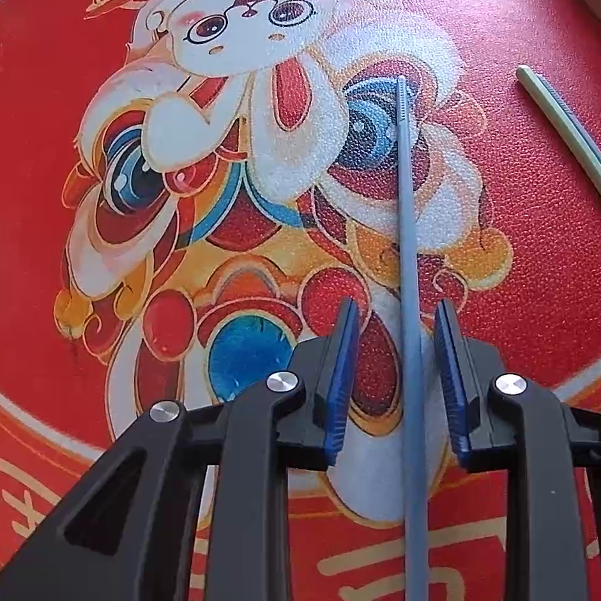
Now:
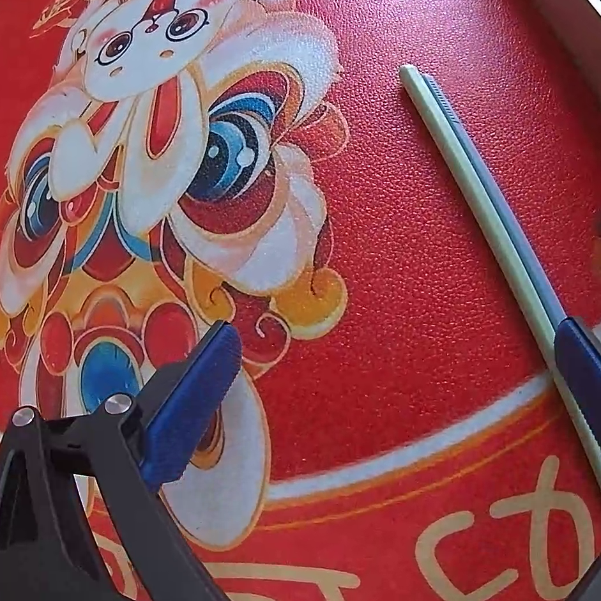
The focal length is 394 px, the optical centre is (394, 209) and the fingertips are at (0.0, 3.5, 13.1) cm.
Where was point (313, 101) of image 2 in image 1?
[447, 89]
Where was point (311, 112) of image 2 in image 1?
[448, 98]
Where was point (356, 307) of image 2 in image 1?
[520, 259]
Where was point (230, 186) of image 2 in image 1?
[385, 157]
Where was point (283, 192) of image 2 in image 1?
[438, 164]
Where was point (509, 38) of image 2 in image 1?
[587, 48]
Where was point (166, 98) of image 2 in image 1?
[289, 76]
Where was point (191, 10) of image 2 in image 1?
[291, 0]
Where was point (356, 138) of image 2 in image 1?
[493, 122]
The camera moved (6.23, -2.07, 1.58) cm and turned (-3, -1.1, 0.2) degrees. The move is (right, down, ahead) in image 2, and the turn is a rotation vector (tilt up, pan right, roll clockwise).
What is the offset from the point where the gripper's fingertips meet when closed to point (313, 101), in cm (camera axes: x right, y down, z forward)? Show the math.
Same point in image 1: (447, 89)
Lens distortion: small
Without the rotation = (447, 89) rotated by (3, 1.1, -0.2) degrees = (455, 65)
Parallax in x = 455 − 313 = 142 px
Pixels from centre = 455 − 394 = 61 px
Depth = (focal length × move right − pixels from centre × move ahead) / parallax = (394 × 6.23 − 61 × 1.58) / 142 = (2454.62 − 96.38) / 142 = 2358.24 / 142 = 16.6 cm
Right of the camera ≈ -3.5 cm
Down from the camera ≈ -4.7 cm
Offset = (right, down, depth) − fingertips = (-3.5, -4.7, 16.6) − (0.0, 3.5, 13.1) = (-3.5, -8.2, 3.5) cm
Would the fingertips close on that exact spot? no
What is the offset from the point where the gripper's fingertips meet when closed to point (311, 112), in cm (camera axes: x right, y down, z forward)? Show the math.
Same point in image 1: (448, 98)
Lens distortion: small
Without the rotation = (448, 98) rotated by (3, 1.1, -0.2) degrees = (456, 75)
Parallax in x = 456 − 311 = 145 px
Pixels from centre = 456 − 394 = 62 px
Depth = (focal length × move right − pixels from centre × move ahead) / parallax = (394 × 6.23 − 62 × 1.58) / 145 = (2454.62 − 97.96) / 145 = 2356.66 / 145 = 16.3 cm
Right of the camera = (x − centre x) × depth / focal length = (311 − 394) × 16.3 / 394 = -3.4 cm
Down from the camera = (y − centre y) × depth / focal length = (112 − 209) × 16.3 / 394 = -4.0 cm
Offset = (right, down, depth) − fingertips = (-3.4, -4.0, 16.3) − (0.0, 3.5, 13.1) = (-3.4, -7.5, 3.2) cm
Would the fingertips close on that exact spot? no
